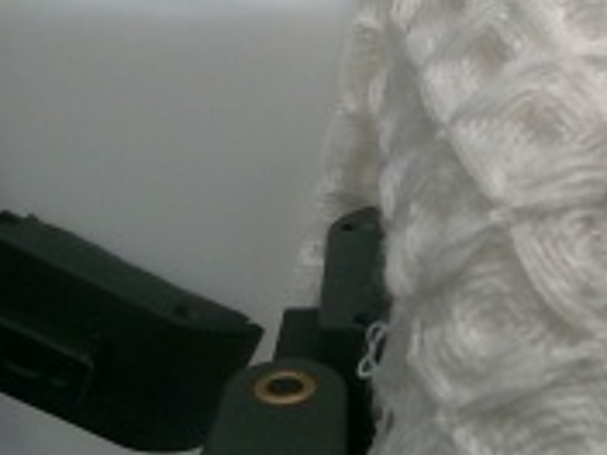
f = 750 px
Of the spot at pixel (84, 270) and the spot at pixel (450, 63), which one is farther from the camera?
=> the spot at pixel (84, 270)
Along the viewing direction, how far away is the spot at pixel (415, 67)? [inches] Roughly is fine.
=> 3 inches
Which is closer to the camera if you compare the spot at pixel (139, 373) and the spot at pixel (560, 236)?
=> the spot at pixel (560, 236)
